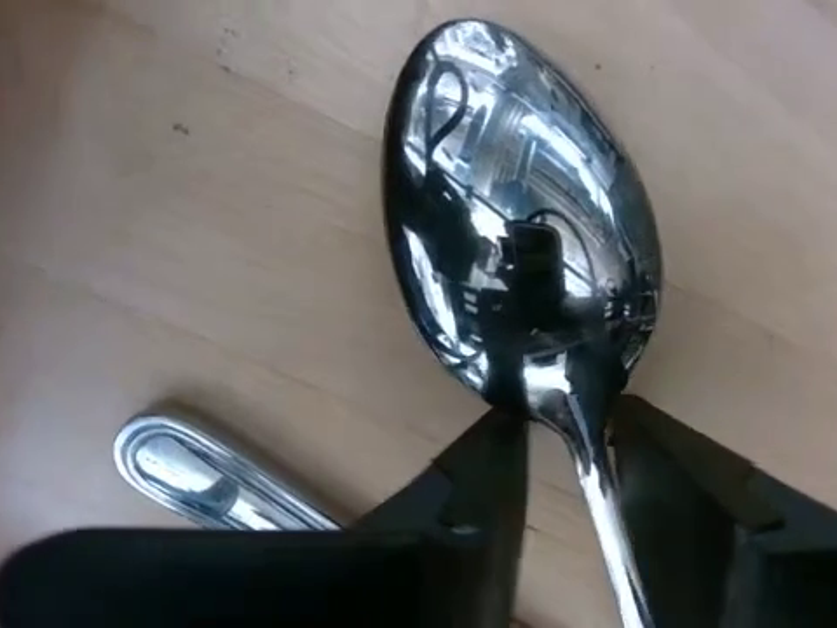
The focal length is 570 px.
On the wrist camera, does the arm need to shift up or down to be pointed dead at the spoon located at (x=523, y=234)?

Up

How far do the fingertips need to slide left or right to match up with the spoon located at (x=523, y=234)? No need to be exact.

Left by 6 millimeters

